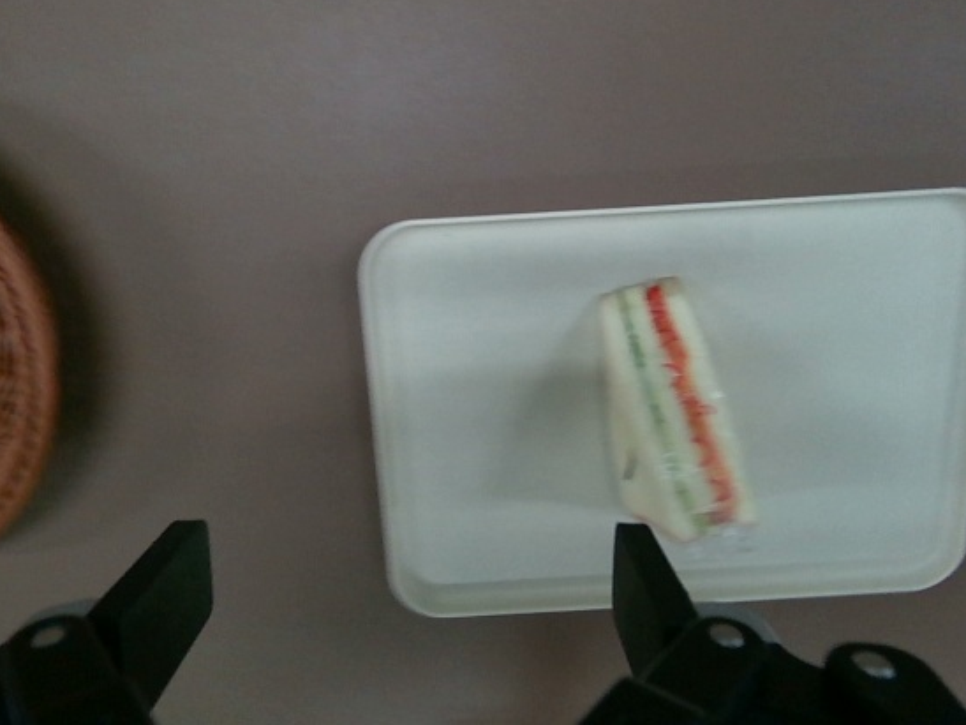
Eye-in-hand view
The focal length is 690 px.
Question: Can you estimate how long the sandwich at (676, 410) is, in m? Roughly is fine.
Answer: 0.15

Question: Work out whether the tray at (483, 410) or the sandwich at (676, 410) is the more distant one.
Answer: tray

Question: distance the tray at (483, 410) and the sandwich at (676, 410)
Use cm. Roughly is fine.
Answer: 12

